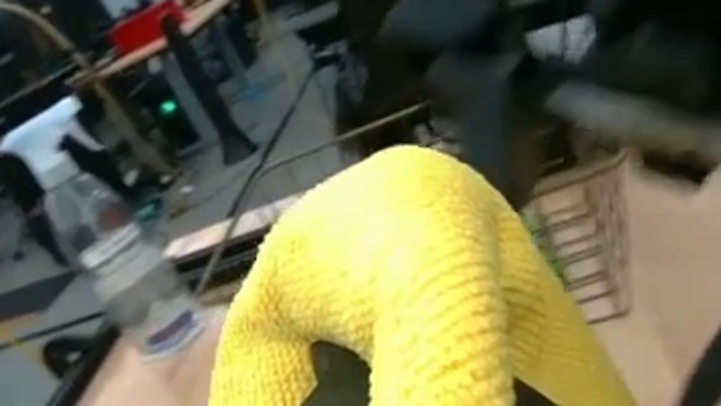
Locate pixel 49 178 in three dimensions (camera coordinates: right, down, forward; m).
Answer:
(-0.291, -0.022, 0.607)

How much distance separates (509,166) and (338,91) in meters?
0.403

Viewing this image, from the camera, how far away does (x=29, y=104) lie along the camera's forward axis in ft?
14.240

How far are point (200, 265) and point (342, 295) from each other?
2.400 feet

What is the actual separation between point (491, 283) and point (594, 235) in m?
0.466

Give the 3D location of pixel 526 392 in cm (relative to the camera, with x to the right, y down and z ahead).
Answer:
(2.0, 2.3, 7.9)

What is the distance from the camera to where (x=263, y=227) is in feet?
2.597

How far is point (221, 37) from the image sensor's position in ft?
17.868

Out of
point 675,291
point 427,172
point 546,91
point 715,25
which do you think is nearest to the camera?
point 427,172

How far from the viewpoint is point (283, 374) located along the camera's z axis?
10.2 centimetres

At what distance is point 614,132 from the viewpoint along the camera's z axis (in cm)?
20.3

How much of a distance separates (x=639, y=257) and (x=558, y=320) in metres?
0.404

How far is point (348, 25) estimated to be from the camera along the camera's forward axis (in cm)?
55.0

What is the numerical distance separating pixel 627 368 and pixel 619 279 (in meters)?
0.084

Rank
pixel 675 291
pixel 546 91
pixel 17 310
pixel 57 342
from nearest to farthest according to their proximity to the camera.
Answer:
1. pixel 546 91
2. pixel 675 291
3. pixel 57 342
4. pixel 17 310

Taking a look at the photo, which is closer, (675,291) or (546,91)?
(546,91)

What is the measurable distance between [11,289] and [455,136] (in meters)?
4.607

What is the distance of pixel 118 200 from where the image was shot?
640 mm

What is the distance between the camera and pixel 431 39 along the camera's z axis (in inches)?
9.04

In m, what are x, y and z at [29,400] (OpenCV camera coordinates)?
(-1.458, 0.868, 2.762)

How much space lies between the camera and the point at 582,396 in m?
0.111

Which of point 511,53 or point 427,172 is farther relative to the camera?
point 511,53

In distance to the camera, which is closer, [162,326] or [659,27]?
[659,27]
